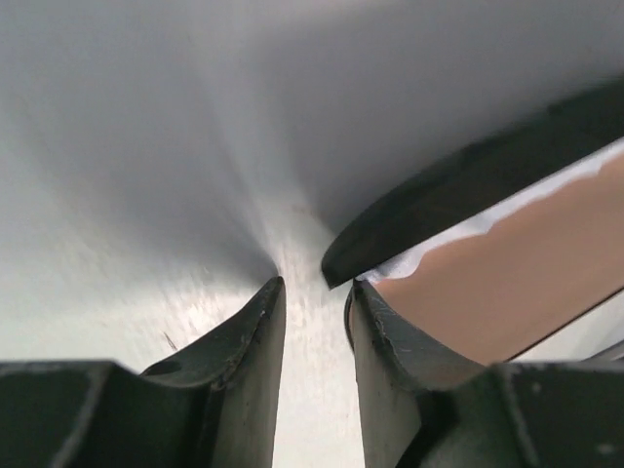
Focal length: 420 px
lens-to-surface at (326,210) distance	13.7 cm
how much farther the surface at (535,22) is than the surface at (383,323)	2.7 cm
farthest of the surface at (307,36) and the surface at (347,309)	the surface at (347,309)
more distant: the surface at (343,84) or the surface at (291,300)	the surface at (291,300)
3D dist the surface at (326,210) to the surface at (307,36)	5.4 cm
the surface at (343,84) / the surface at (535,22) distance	6.5 cm
